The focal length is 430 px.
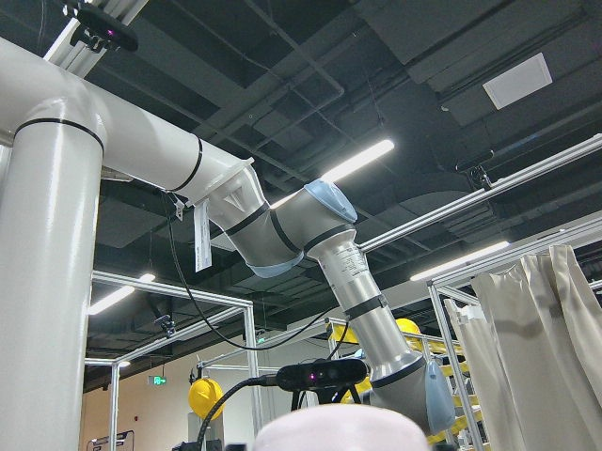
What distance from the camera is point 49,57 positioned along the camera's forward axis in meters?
0.735

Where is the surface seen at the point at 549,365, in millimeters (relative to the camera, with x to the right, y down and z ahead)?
(964, 553, 1688)

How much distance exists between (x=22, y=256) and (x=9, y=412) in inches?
7.16

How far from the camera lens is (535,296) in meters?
1.735

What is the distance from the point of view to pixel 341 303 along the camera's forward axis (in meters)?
0.847

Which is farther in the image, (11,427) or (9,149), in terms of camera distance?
(9,149)

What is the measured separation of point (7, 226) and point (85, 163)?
137 mm

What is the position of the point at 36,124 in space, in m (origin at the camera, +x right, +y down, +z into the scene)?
(-0.379, -0.142, 0.619)

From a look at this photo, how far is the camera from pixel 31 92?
620 millimetres

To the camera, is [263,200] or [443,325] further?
[443,325]

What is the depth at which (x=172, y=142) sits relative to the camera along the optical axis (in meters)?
0.788

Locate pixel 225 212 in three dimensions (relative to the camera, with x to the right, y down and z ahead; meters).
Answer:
(-0.156, -0.023, 0.883)

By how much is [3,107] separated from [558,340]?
1.838 m

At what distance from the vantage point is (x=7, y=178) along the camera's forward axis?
0.596 metres

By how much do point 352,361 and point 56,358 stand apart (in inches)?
13.40

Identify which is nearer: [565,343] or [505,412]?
[565,343]

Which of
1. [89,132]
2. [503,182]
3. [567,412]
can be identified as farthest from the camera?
[567,412]

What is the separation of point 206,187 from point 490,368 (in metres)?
1.892

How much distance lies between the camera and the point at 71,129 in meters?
0.636

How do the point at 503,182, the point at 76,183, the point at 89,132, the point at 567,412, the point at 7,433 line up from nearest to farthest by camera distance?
the point at 7,433, the point at 76,183, the point at 89,132, the point at 503,182, the point at 567,412

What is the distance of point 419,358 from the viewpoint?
2.601 ft

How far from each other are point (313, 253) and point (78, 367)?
467mm

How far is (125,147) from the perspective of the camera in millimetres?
725
